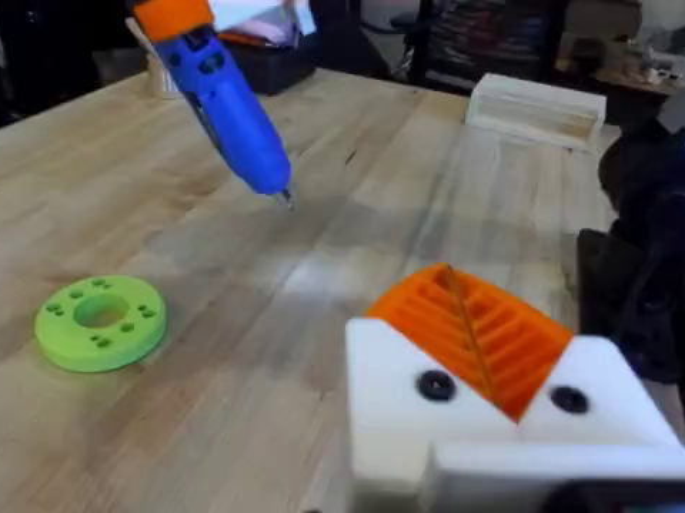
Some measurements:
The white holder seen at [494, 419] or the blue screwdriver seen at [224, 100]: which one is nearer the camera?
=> the white holder
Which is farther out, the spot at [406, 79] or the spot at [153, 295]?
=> the spot at [406, 79]
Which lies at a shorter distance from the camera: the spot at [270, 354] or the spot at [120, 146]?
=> the spot at [270, 354]
